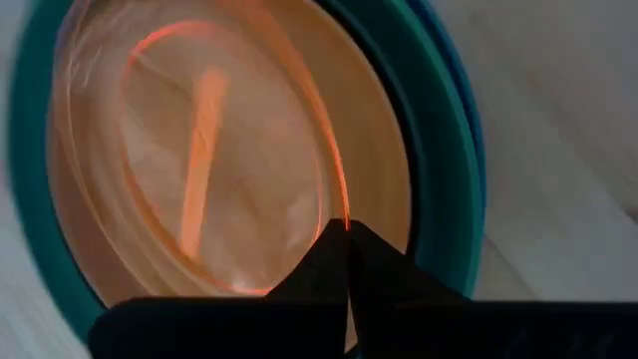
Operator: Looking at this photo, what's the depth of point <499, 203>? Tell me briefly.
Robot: About 5.5 inches from the camera.
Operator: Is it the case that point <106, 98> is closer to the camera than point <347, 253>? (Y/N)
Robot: N
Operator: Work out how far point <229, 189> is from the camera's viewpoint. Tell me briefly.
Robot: About 6.1 inches from the camera.
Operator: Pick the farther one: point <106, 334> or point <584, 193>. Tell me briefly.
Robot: Point <584, 193> is the more distant one.
